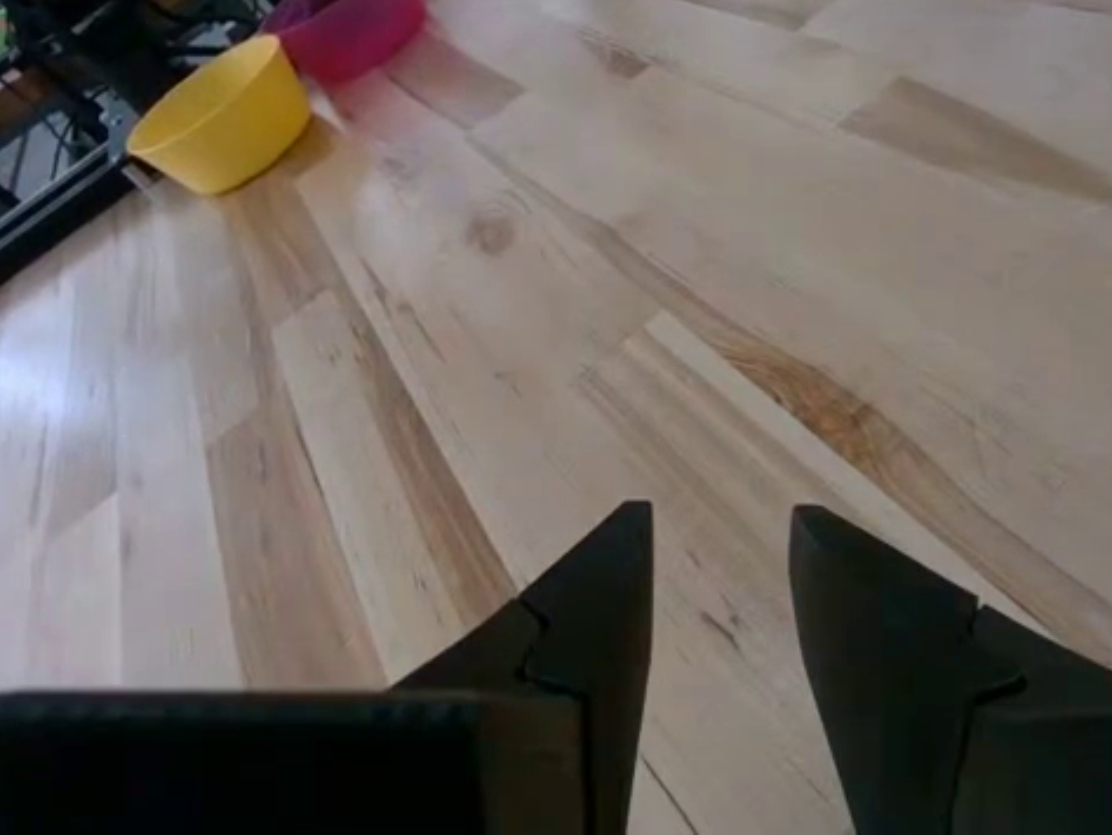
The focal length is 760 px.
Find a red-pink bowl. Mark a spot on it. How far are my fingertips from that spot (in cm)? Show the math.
Where the fingertips would meet: pixel (730, 552), depth ≈ 11.0 cm
Red-pink bowl: pixel (351, 24), depth ≈ 52.9 cm
Forward = object depth - fingertip depth = 52.9 - 11.0 = 41.9 cm
Right of the fingertips ≈ -22.6 cm
Down from the fingertips ≈ -29.6 cm
Total distance = √(forward² + right² + down²) = √(41.9² + (-22.6)² + (-29.6)²) = 56.1 cm
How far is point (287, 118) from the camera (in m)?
0.507
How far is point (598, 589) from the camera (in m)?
0.077
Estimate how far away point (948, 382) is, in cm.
20.4
